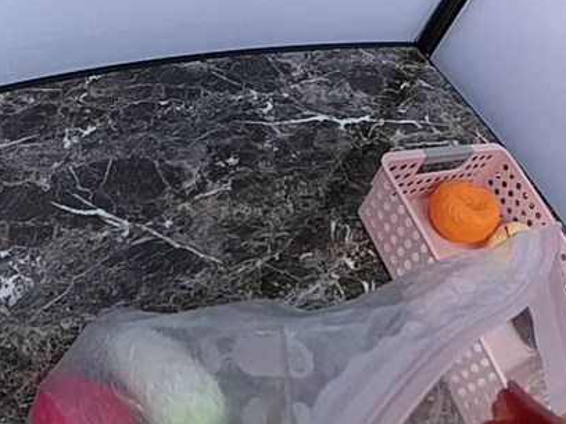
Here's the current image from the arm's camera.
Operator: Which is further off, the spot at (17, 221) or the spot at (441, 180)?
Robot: spot at (441, 180)
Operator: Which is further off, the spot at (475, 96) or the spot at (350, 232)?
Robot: spot at (475, 96)
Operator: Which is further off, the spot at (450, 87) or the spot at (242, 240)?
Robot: spot at (450, 87)
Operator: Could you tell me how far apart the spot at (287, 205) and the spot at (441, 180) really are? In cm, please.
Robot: 19
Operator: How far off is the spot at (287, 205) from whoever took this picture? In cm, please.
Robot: 50
